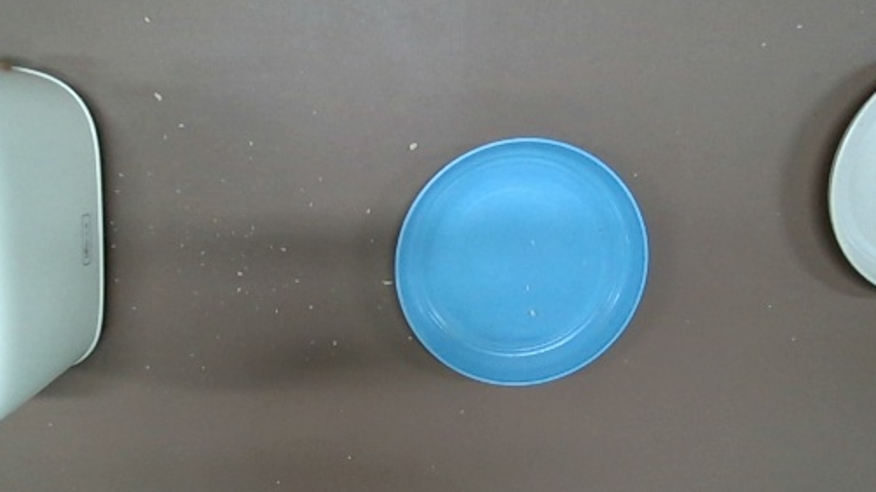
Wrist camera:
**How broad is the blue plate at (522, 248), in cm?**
Around 19.9 centimeters

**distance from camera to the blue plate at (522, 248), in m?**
Around 0.545 meters

